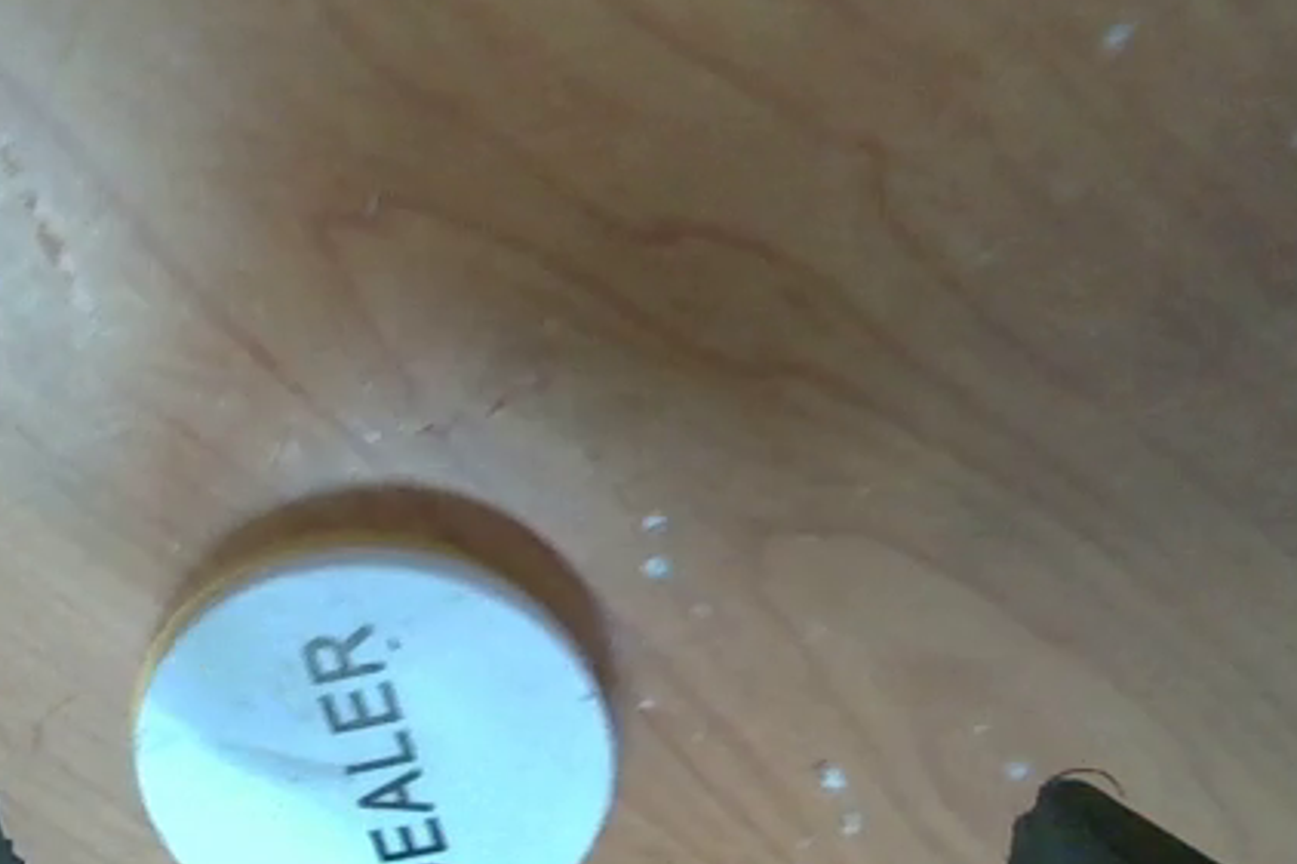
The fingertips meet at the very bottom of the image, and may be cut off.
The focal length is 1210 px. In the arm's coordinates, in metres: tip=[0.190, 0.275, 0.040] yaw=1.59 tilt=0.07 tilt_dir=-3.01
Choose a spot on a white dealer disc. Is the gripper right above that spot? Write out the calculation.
White dealer disc: pixel (376, 733)
Where the gripper would land: (513, 681)
Error right in the picture ~ -0.013 m
Error up in the picture ~ -0.005 m
Picture right, in the arm's axes = (cos(yaw), sin(yaw)) = (cos(1.59), sin(1.59)) = (-0.019, 1.000)
Picture up, in the arm's axes = (-sin(yaw), cos(yaw)) = (-1.000, -0.019)
Move = error right * picture right + error up * picture up = -0.013 * (-0.019, 1.000) + (-0.005) * (-1.000, -0.019) = (0.005, -0.013) m
Goal = tip + move = (0.190, 0.275) + (0.005, -0.013) = (0.195, 0.262) m
Length of the move = sqrt(0.005**2 + (-0.013)**2) = 0.014 m
Lined up (within 0.02 m)? 0.014 < 0.02, so yes
